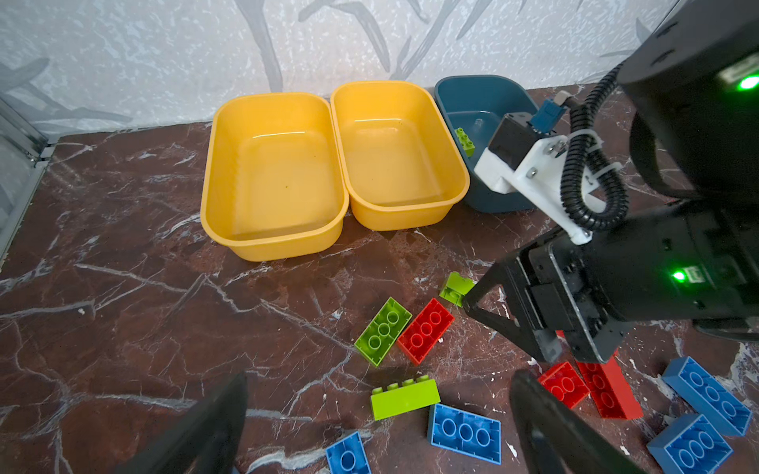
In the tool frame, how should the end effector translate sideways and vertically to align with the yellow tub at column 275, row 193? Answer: left by 14.6 cm and down by 3.5 cm
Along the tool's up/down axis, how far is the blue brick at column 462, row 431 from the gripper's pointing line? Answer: down by 18.5 cm
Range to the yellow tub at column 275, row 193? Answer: around 38.9 cm
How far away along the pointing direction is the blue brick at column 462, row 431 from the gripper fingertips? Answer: around 8.8 cm
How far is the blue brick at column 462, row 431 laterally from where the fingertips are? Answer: right by 8.3 cm
